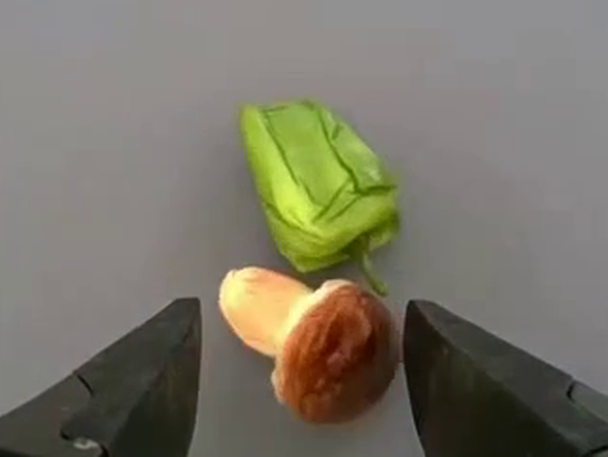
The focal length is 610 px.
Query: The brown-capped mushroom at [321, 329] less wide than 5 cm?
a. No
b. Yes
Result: b
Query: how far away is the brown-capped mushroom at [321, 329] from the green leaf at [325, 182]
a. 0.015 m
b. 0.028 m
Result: b
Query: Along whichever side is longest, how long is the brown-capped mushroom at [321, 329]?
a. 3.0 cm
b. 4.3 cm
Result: a
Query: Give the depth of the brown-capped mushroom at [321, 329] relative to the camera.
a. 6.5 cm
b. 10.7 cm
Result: b
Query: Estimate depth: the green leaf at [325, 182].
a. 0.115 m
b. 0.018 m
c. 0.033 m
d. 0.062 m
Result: a
